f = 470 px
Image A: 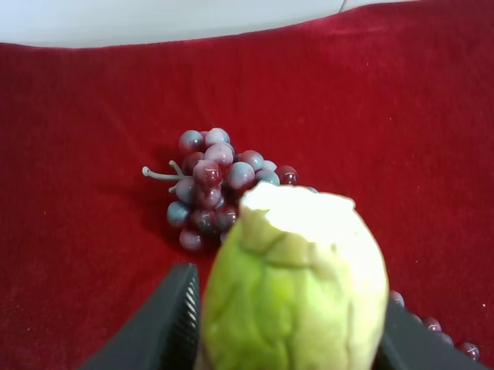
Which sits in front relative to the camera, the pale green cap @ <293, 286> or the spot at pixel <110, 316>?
pale green cap @ <293, 286>

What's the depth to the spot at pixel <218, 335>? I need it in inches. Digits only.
3.3

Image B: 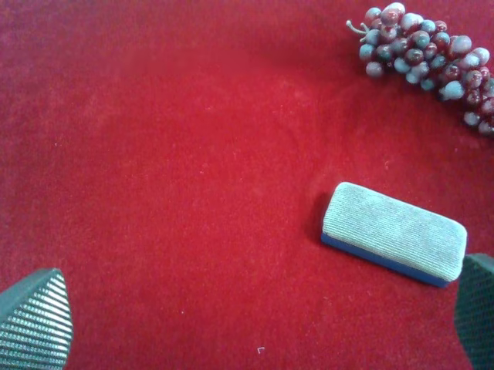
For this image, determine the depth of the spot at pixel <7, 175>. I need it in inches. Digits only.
17.1

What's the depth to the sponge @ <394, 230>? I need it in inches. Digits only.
15.3

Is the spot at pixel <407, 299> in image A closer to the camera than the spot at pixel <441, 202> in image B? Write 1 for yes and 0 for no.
1

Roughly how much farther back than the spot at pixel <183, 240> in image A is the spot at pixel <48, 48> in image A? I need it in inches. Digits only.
3.0

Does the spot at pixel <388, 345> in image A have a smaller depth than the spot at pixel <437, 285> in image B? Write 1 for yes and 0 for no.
1

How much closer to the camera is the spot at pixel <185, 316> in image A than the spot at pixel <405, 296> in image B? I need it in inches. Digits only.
11.3

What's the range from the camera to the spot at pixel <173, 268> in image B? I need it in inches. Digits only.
15.4

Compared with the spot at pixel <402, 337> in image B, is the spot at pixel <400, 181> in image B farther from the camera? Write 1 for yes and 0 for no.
1

